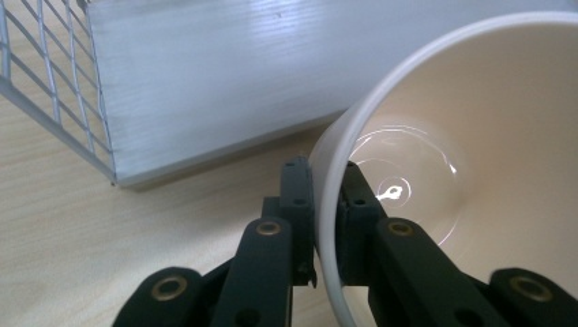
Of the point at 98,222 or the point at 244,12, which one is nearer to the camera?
the point at 98,222

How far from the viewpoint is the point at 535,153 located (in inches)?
5.03

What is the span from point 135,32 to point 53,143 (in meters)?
0.094

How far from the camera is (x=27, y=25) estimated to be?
0.223m

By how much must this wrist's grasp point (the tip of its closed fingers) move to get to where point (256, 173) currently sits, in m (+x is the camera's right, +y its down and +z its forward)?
(-0.030, 0.000, 0.073)

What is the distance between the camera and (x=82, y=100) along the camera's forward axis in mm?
156

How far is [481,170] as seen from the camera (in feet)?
0.513

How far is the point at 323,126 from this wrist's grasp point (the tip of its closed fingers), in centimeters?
9.8

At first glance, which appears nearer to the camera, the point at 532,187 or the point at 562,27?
the point at 562,27

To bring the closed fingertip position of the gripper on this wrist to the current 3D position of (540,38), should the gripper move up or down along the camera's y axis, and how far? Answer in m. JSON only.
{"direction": "up", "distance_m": 0.042}

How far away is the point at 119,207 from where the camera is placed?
17.0 centimetres

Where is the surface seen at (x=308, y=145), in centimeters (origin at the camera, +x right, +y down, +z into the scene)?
(1.4, -1.2, 19.7)

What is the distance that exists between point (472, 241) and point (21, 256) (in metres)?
0.241

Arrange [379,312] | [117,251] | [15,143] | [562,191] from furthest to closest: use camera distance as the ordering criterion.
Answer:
[15,143] → [117,251] → [562,191] → [379,312]

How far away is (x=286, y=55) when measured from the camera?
0.211 metres

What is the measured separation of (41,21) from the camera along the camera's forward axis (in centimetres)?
14.5

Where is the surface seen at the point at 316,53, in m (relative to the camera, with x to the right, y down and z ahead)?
(0.021, -0.079, 0.214)

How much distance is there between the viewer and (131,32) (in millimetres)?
210

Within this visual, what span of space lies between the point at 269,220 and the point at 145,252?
4.59 inches

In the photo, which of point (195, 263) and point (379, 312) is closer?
point (379, 312)

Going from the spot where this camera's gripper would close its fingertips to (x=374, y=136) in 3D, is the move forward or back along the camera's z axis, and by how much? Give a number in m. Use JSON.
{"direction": "forward", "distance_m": 0.054}

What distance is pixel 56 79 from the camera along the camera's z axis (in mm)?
204

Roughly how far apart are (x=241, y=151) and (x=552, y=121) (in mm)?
154

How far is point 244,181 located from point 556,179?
0.152 m

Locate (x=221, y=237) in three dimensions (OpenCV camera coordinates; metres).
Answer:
(-0.037, 0.042, 0.167)

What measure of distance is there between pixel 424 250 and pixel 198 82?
17.4cm

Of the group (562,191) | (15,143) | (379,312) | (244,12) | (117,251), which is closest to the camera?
(379,312)
